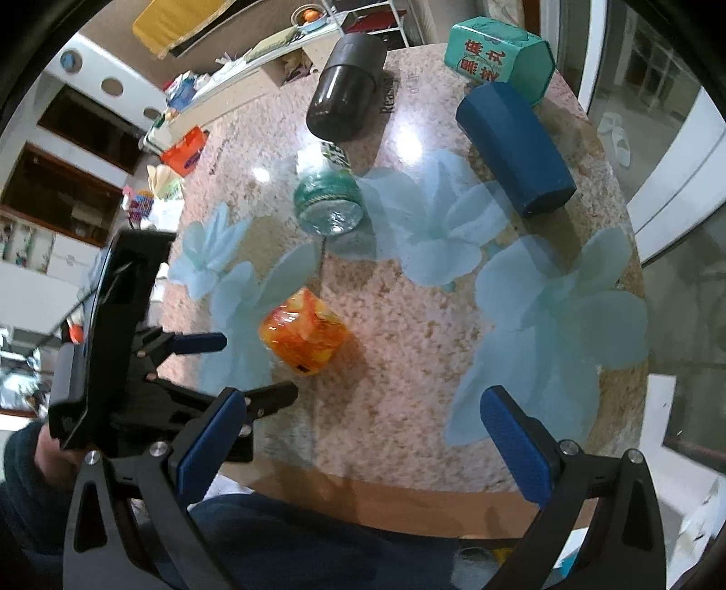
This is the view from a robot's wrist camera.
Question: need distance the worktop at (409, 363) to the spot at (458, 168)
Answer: 20 cm

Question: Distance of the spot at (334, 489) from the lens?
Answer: 24 cm

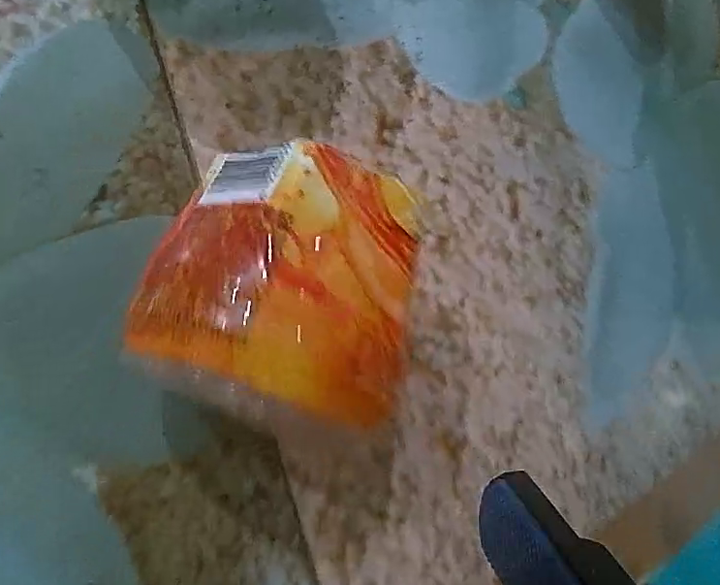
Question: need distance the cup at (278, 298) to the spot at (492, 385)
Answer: 12 cm

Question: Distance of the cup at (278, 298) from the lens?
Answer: 11 cm

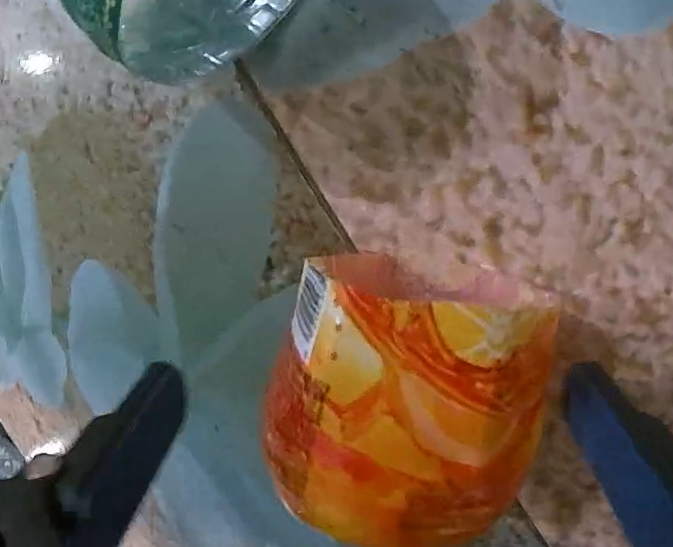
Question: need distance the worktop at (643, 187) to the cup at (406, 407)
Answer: 8 cm

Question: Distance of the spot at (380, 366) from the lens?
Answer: 9 cm

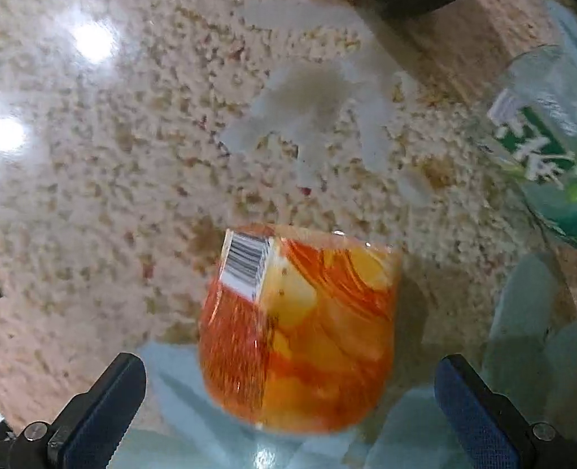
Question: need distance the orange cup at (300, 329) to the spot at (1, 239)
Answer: 17 cm

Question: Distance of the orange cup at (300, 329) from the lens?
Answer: 9 cm

